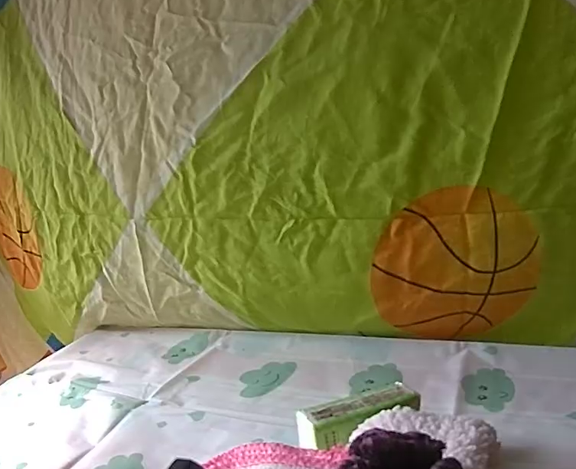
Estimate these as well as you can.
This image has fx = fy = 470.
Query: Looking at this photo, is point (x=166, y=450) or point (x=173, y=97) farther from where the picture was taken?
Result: point (x=173, y=97)
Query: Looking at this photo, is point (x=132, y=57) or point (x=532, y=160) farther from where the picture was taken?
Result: point (x=132, y=57)
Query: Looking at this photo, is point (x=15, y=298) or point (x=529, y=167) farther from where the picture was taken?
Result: point (x=15, y=298)
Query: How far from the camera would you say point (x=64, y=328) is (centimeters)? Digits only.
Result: 59.1
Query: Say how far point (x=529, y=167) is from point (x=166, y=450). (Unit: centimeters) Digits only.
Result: 34.5
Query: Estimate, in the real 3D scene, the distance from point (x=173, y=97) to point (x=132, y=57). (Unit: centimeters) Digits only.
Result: 7.4
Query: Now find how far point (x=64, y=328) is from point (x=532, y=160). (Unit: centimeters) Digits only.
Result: 59.3
